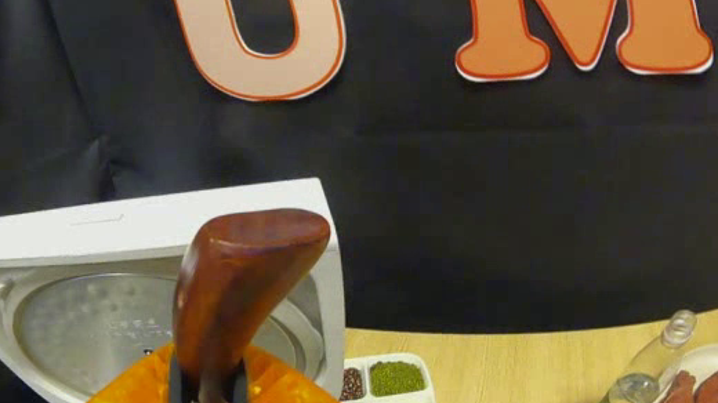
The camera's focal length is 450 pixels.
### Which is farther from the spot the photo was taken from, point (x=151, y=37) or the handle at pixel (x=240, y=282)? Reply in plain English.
Of point (x=151, y=37) and the handle at pixel (x=240, y=282), the more distant from the viewpoint is point (x=151, y=37).

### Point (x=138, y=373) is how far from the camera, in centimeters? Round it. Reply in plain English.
From the lens, point (x=138, y=373) is about 11 cm away.

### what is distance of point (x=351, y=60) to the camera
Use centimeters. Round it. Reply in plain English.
The distance from the camera to point (x=351, y=60) is 58 cm.

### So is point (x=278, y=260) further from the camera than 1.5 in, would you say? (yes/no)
Yes

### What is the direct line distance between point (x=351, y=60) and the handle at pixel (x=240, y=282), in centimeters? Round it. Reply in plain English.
Point (x=351, y=60) and the handle at pixel (x=240, y=282) are 55 cm apart.

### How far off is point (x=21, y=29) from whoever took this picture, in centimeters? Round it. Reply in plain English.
From the viewpoint of this photo, point (x=21, y=29) is 68 cm away.

